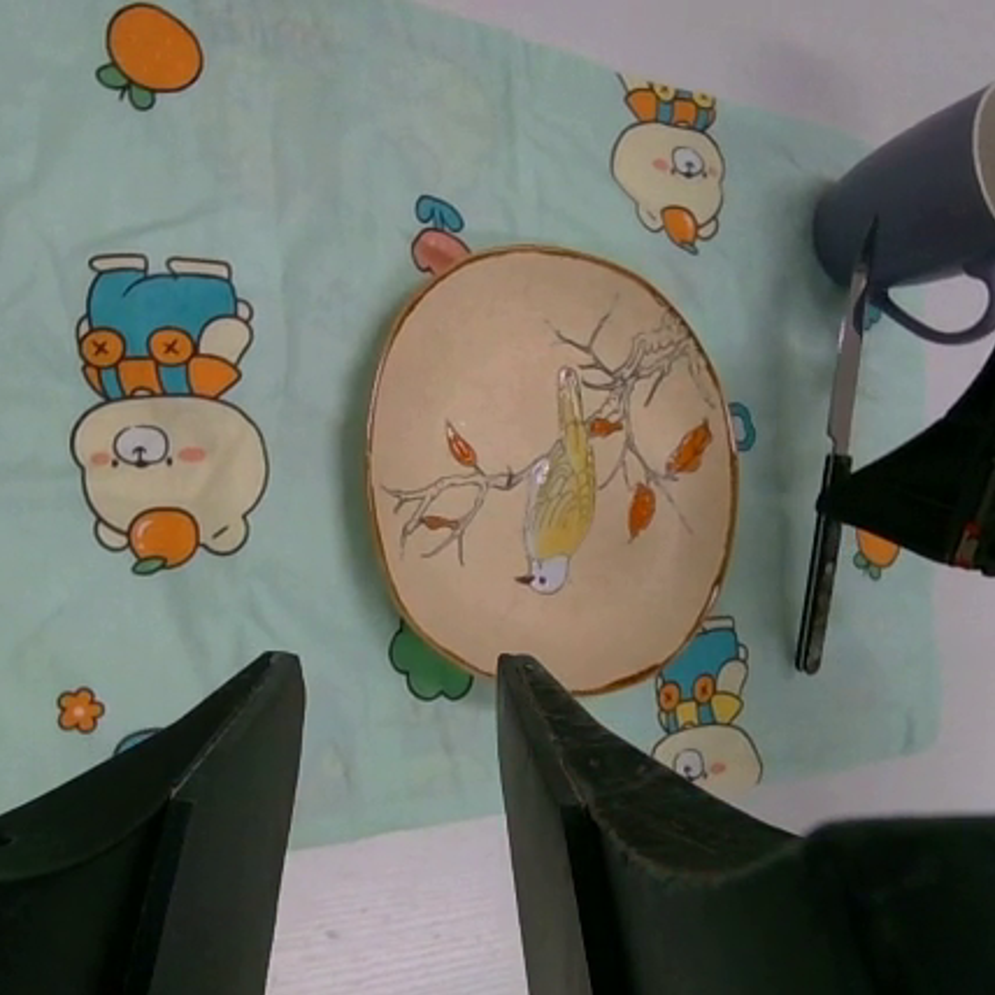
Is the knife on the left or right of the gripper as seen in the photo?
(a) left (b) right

b

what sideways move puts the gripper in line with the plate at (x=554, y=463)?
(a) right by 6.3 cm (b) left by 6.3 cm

a

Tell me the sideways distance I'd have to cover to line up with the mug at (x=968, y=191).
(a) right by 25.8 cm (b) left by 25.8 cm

a

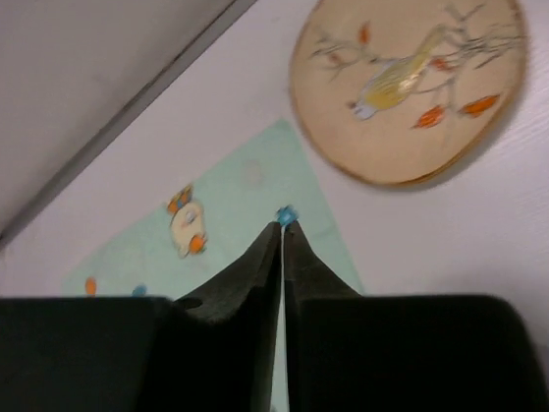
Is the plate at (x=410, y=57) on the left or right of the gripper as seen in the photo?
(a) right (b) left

a

